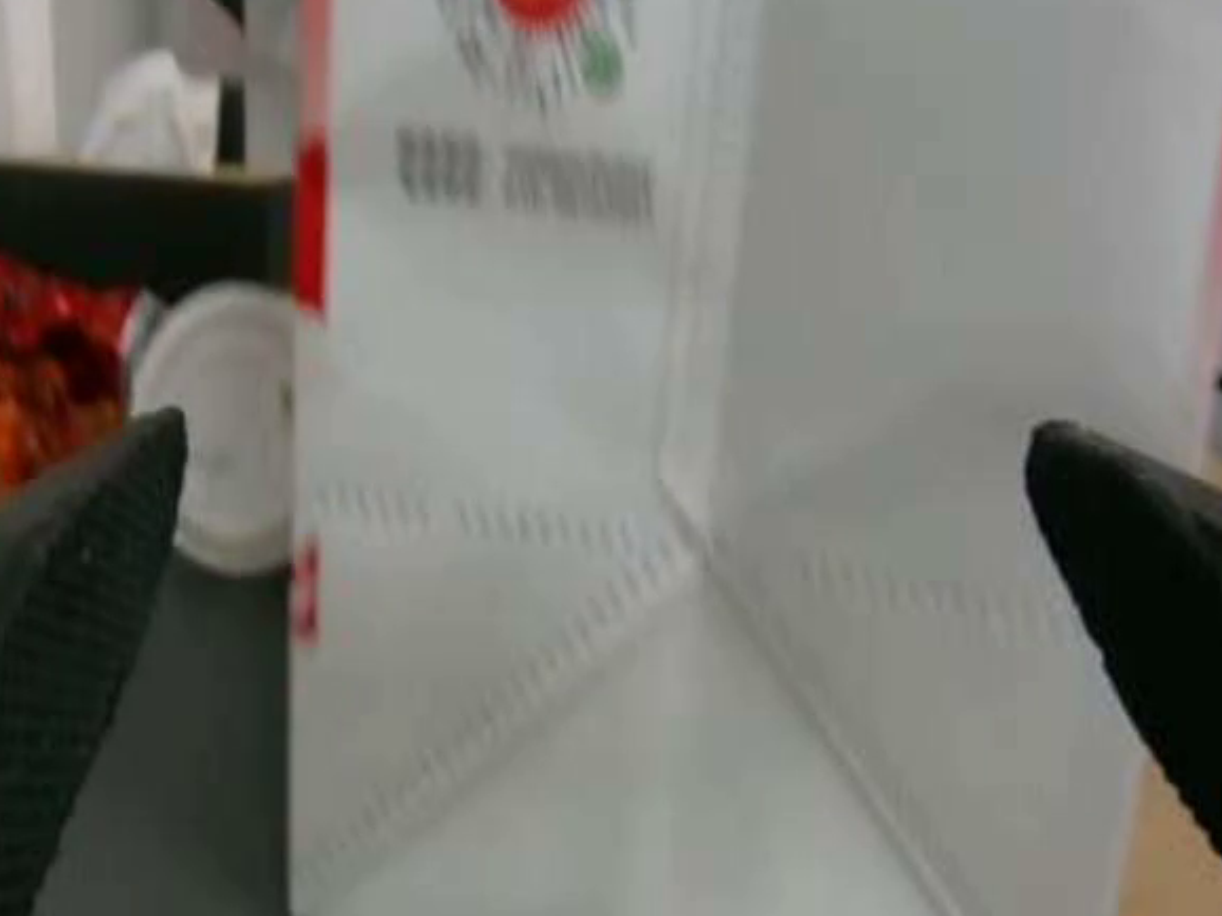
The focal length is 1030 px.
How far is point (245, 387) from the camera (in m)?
0.398
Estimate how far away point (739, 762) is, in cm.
22.4
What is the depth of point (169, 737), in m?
0.317
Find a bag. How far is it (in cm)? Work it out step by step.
Position in the image: (781, 102)
Endpoints: (298, 351), (1209, 363)
Span in pixels = sqrt((1209 - 298)^2 + (363 - 351)^2) = 911 px
Actual span ≈ 18.0 cm
Distance = focal length * actual span / span in pixels = 1030 * 18.0 / 911 = 20.4 cm
